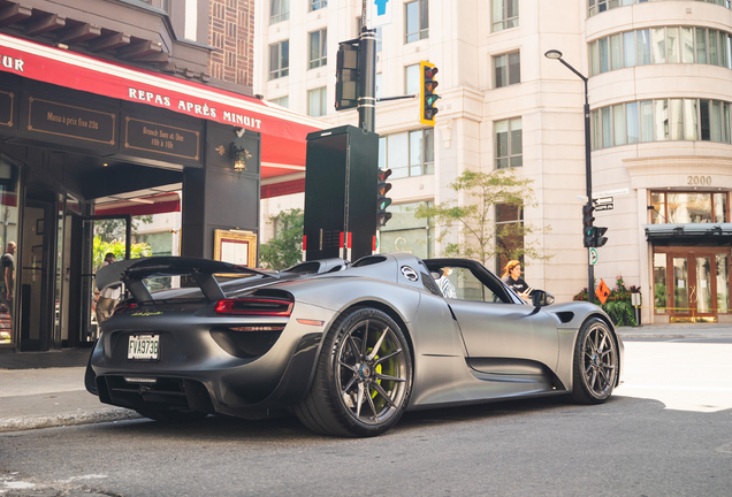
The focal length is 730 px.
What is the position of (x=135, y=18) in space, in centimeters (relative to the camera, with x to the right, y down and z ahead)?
(-335, -333, 1062)

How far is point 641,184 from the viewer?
2997cm

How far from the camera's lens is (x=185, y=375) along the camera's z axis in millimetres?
4129

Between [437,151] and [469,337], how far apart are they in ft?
97.4

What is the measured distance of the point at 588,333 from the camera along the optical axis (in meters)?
6.19

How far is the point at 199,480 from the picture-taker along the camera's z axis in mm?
3324

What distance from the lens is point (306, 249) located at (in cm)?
839

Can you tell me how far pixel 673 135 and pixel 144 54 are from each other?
968 inches

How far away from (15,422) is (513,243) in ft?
96.3

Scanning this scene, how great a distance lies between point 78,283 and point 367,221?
7.82m

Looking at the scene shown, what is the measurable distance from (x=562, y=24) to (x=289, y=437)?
3222 cm

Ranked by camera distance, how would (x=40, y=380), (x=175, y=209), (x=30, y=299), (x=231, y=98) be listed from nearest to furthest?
(x=40, y=380)
(x=231, y=98)
(x=30, y=299)
(x=175, y=209)

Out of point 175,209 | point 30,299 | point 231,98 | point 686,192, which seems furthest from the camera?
point 686,192

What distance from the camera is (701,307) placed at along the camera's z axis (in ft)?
98.2

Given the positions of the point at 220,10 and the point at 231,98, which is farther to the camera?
the point at 220,10

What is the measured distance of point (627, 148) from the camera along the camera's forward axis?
99.7 feet

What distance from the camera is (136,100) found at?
29.9 feet

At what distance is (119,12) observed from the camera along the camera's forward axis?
1044cm

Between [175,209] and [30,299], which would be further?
[175,209]

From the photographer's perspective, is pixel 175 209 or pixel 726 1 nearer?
pixel 175 209

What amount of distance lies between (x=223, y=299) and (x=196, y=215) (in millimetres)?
7825

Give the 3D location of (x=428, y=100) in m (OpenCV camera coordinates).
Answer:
(1.02, -2.40, 11.88)

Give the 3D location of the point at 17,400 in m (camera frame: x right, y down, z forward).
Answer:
(-2.97, 1.30, 6.25)
